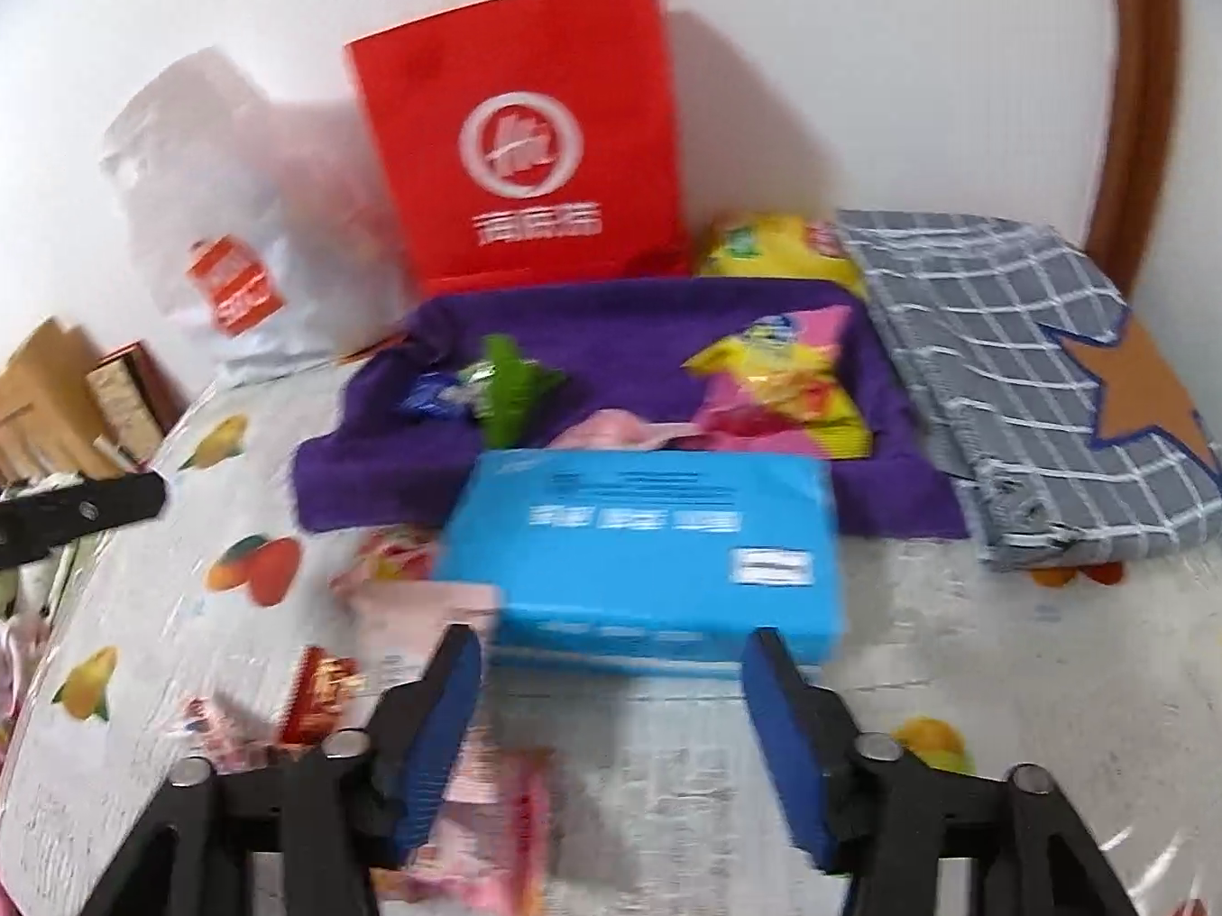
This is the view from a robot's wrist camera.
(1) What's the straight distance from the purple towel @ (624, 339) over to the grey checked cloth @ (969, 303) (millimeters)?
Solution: The distance is about 275 millimeters.
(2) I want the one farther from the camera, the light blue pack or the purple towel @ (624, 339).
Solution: Looks like the purple towel.
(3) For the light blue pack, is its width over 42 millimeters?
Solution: Yes.
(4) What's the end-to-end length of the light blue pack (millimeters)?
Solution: close to 151 millimeters
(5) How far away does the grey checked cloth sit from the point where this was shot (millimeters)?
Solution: Depth: 346 millimeters.
